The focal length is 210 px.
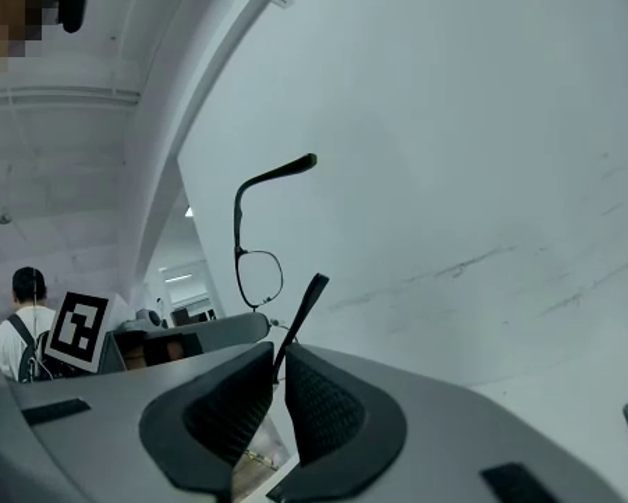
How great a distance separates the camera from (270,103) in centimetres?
58.1

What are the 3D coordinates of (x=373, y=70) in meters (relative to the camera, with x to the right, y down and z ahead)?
(0.154, -0.413, 0.393)

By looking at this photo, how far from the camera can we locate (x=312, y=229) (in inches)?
22.90

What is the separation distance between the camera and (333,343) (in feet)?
1.997

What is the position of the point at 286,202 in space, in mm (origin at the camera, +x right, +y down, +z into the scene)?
(-82, -147, 620)

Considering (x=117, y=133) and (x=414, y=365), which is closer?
(x=414, y=365)

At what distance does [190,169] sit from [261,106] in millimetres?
634

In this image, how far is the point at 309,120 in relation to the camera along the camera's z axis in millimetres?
518

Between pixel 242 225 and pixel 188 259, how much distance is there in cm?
428.7

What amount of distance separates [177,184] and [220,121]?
926mm

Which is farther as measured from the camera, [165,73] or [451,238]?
[165,73]

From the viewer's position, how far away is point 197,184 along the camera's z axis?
953 millimetres

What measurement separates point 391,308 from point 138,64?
2760 millimetres

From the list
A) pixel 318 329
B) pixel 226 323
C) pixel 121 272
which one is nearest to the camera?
pixel 226 323

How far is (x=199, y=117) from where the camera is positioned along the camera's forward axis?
85.6 centimetres

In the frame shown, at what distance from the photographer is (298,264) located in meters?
0.635

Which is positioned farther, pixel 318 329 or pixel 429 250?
pixel 318 329

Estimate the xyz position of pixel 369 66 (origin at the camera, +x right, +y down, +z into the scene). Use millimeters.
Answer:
(147, -429, 394)

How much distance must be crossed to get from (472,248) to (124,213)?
381.9cm

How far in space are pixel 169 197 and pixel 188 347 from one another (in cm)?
182.6

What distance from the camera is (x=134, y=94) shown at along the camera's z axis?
4.599 feet

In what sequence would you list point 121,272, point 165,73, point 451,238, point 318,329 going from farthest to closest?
point 121,272 → point 165,73 → point 318,329 → point 451,238

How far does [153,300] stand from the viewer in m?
3.495
